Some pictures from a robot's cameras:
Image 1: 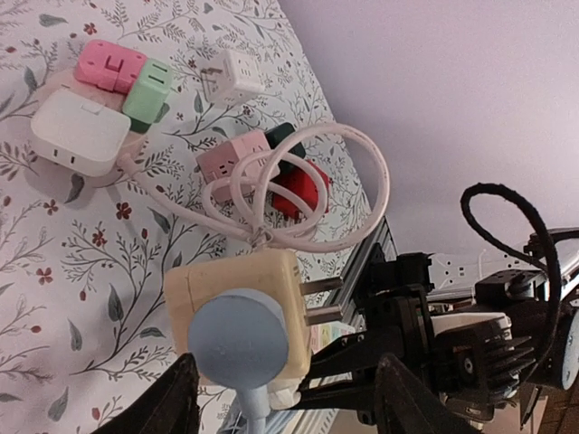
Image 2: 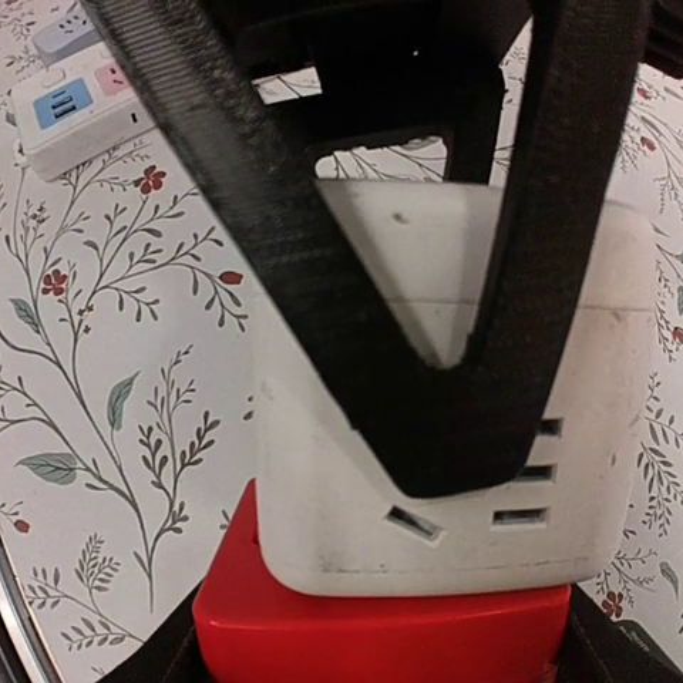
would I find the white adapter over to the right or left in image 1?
left
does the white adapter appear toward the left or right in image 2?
left
